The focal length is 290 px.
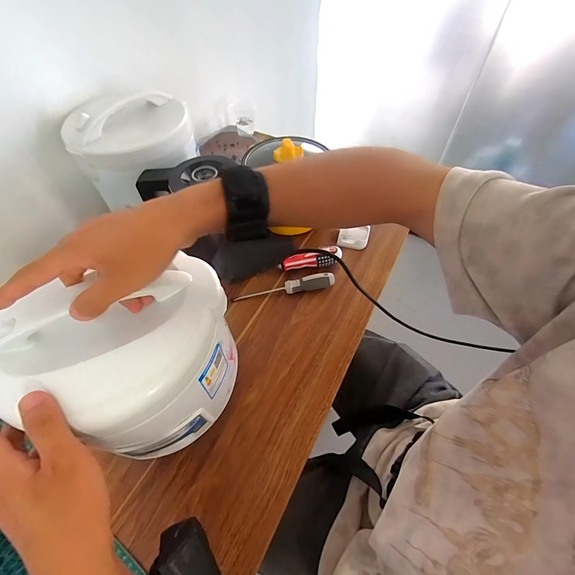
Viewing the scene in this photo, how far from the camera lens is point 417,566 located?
24.7 centimetres

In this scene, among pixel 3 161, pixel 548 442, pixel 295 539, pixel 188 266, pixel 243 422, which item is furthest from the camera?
pixel 3 161

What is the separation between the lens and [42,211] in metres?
0.56

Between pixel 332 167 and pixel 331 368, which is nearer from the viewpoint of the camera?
pixel 332 167

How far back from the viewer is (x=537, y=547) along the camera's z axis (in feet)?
0.64

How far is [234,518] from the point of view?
357 millimetres

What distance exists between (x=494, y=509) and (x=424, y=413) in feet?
0.96

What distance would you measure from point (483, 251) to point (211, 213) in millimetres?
237

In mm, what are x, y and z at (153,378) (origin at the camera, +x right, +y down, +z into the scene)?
(-113, 76, 246)

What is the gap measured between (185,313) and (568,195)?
0.33 meters

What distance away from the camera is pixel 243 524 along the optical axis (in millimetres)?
353

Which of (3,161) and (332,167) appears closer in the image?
(332,167)

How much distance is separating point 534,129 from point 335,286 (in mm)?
1306

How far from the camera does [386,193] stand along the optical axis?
0.955 feet

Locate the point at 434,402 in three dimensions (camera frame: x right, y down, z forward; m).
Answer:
(0.268, 0.208, 0.532)

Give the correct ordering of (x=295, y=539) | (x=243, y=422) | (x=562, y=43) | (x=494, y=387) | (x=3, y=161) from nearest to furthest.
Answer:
(x=494, y=387), (x=243, y=422), (x=295, y=539), (x=3, y=161), (x=562, y=43)

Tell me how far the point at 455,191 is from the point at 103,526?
0.38 m

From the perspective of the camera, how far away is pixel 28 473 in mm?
202

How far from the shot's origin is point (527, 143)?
1.13 metres

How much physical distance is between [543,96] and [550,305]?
1271mm

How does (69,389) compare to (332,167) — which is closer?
(69,389)

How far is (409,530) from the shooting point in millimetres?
285

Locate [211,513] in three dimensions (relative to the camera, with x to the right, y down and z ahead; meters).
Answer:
(-0.094, 0.278, 0.361)
